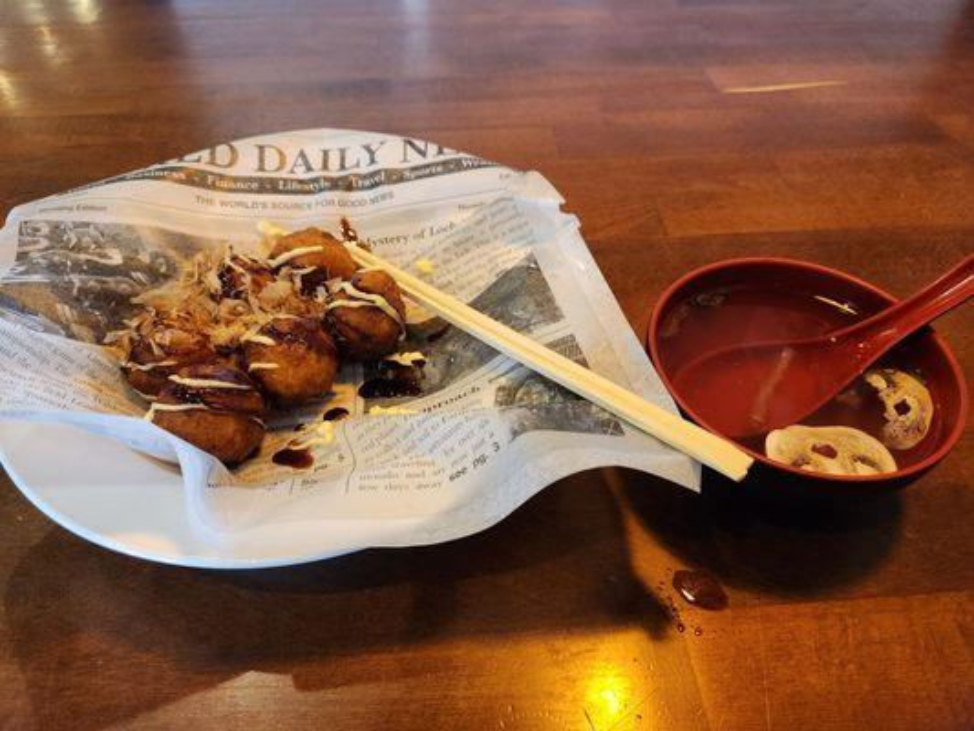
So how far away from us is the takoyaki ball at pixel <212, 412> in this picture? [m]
0.343 m.
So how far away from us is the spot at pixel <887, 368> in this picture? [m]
0.366 m.
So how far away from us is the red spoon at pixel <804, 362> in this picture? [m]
0.378 m.
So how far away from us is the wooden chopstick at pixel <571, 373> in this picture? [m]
0.347 m.
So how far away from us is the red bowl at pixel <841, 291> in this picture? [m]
0.386 m.
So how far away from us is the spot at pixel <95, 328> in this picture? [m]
0.376 m.
